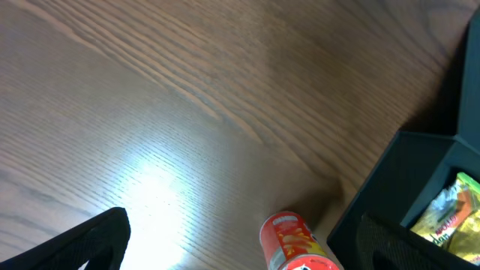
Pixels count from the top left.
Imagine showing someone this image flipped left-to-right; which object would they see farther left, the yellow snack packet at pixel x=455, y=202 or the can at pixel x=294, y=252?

The yellow snack packet.

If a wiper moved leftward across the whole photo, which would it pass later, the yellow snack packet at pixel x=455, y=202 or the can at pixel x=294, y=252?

The can.

